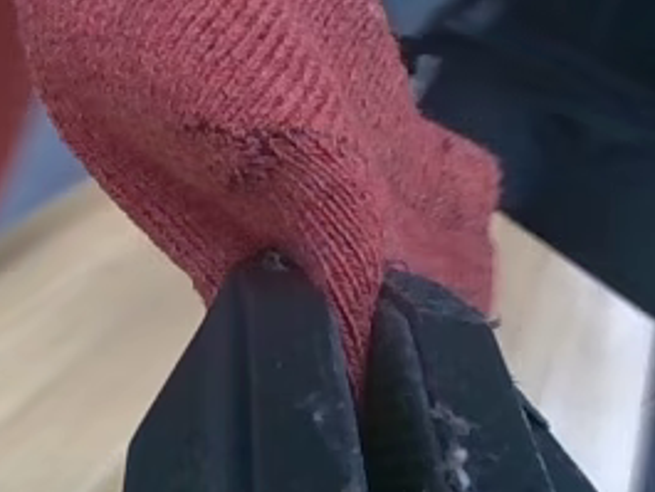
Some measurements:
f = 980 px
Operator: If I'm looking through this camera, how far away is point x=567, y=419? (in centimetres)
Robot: 48.5
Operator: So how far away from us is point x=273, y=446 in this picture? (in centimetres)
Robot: 6.3
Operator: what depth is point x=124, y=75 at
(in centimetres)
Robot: 8.9
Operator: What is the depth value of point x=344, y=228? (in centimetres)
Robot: 8.4
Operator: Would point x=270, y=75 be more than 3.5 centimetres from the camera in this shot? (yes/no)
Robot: yes
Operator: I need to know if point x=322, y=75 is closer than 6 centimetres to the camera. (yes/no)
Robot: no
